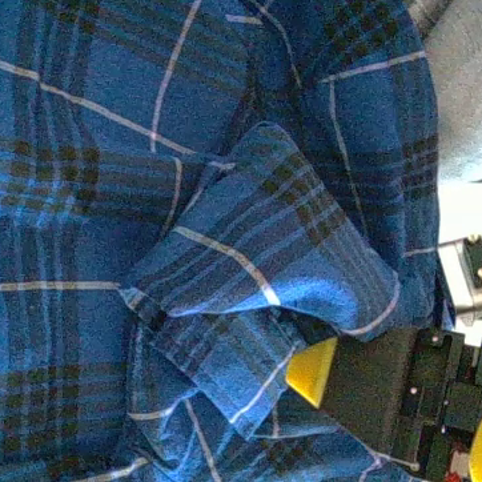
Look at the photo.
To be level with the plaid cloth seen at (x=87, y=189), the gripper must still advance 152mm.
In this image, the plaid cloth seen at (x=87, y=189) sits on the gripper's left.
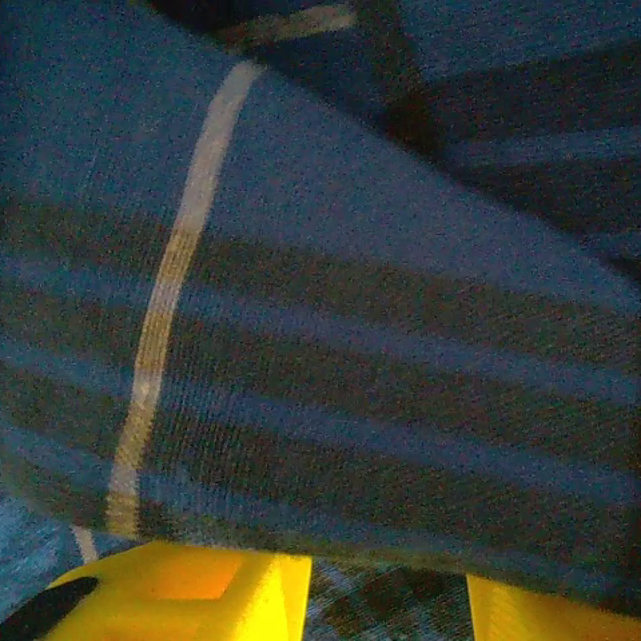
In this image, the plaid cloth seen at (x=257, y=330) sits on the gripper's left.
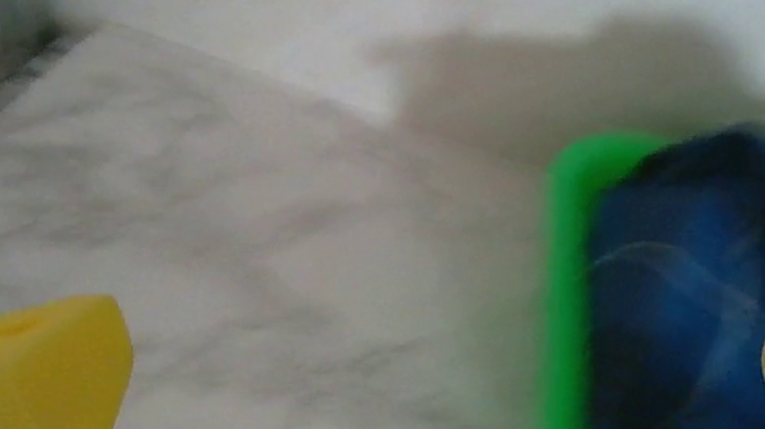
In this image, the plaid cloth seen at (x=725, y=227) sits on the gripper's right.
